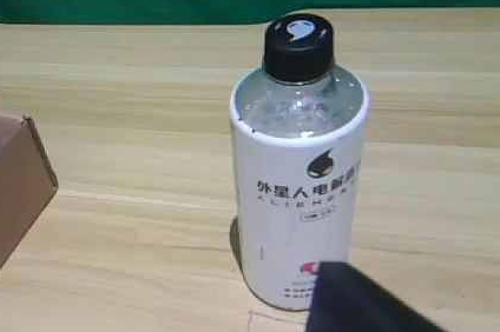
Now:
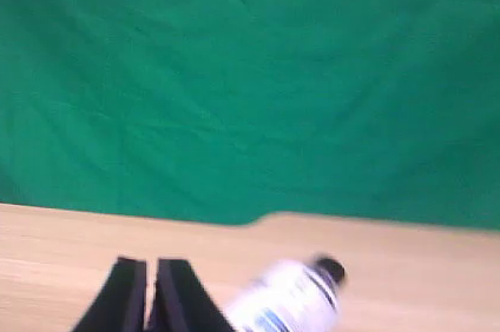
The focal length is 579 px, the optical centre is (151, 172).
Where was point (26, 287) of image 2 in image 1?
[66, 80]
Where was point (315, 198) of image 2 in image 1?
hidden
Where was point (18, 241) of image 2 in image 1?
[60, 49]
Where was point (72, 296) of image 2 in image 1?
[105, 86]
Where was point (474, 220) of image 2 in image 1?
out of view
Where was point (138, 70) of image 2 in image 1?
out of view
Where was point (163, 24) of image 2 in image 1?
out of view
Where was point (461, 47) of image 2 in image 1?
out of view
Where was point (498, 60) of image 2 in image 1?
out of view
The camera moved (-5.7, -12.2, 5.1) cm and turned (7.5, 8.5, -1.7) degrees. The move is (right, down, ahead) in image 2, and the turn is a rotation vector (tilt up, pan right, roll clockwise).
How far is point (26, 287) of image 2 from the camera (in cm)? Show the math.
Same point in image 1: (66, 80)
Lens distortion: small
With the camera's turn undone = (66, 80) rotated by (-7.5, -8.5, 1.7) degrees = (-21, 151)
Shift in y = 151 - 287 = -136 px
Pixels from centre = 151 - 172 = -21 px
Depth = (focal length * move down - pixels from centre * move ahead) / shift = (579 * (-12.2) - (-21) * 5.1) / (-136) = (-7063.8 - (-107.1)) / (-136) = -6956.7 / (-136) = 51.2 cm
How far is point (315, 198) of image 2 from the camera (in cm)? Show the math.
Same point in image 1: hidden, so can't triangulate
Depth ≈ 76.9 cm
